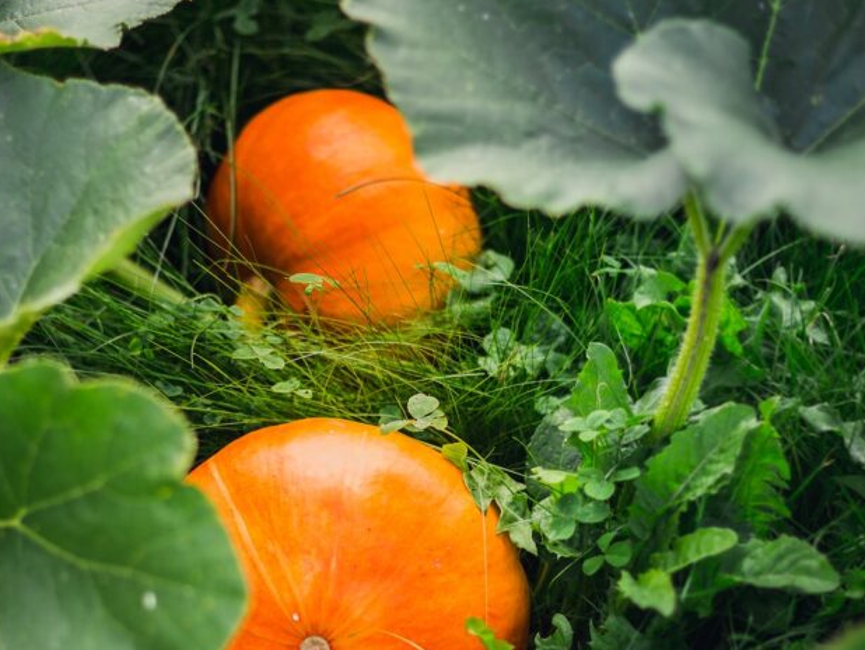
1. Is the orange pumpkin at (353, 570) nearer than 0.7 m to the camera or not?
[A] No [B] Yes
A
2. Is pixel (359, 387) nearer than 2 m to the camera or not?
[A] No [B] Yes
B
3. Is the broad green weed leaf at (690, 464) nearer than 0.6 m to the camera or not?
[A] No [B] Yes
A
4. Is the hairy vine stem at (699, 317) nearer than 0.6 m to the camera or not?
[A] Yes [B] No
B
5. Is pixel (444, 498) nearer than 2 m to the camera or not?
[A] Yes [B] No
A
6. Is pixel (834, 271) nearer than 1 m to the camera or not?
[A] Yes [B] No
B
